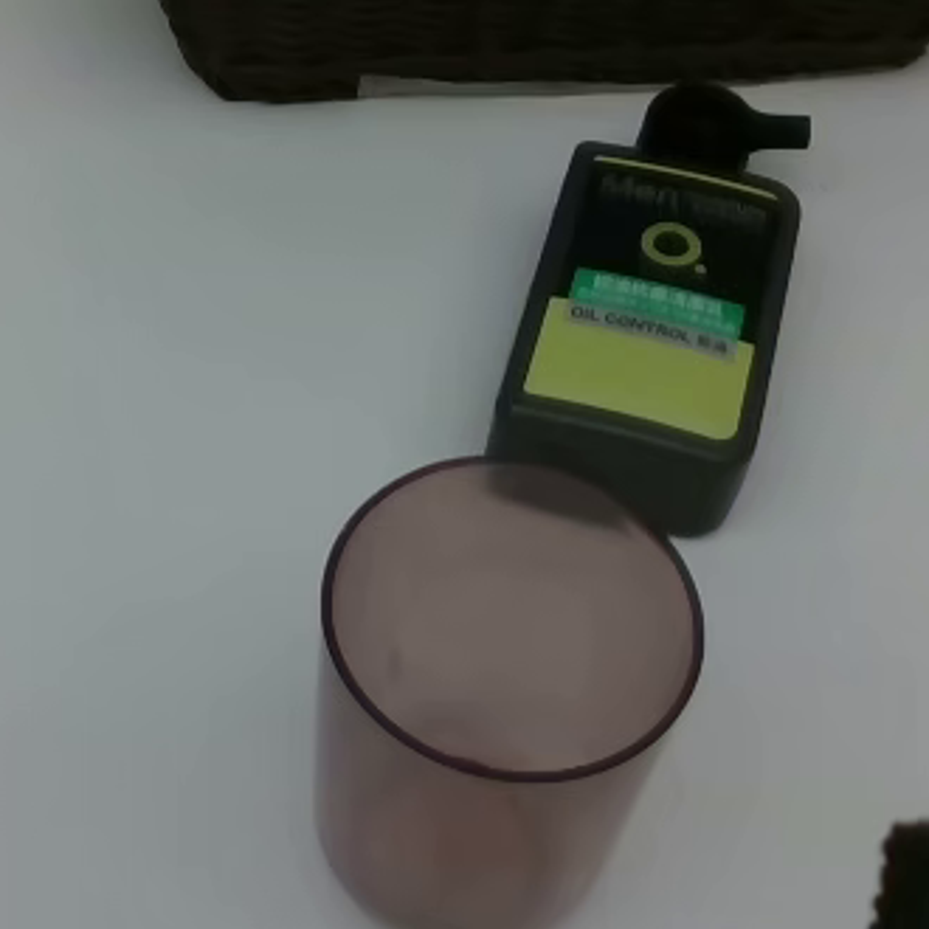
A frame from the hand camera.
> Does pushing the gripper 10 centimeters ahead make its fingertips overshoot the cup?
Nope.
> The cup must be brought in line with the gripper. Does it move left or right in the image?
Left.
